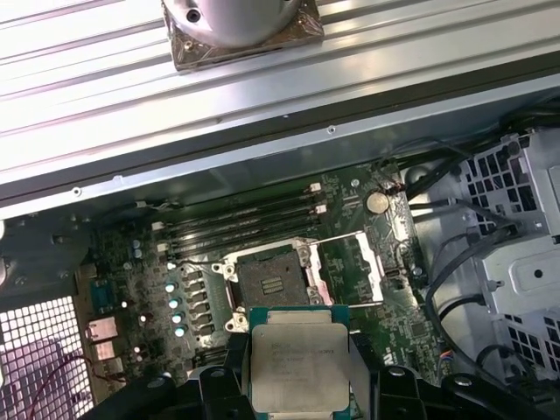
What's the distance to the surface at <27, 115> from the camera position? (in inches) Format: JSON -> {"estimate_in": 14.1}
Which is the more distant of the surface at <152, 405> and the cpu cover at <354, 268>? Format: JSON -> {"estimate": "cpu cover at <354, 268>"}
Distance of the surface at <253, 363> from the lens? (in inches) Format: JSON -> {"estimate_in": 6.1}
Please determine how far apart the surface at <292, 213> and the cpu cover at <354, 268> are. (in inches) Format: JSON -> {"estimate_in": 3.0}
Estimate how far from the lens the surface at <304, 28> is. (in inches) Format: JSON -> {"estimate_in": 13.9}
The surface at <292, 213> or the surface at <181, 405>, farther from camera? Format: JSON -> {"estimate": "surface at <292, 213>"}
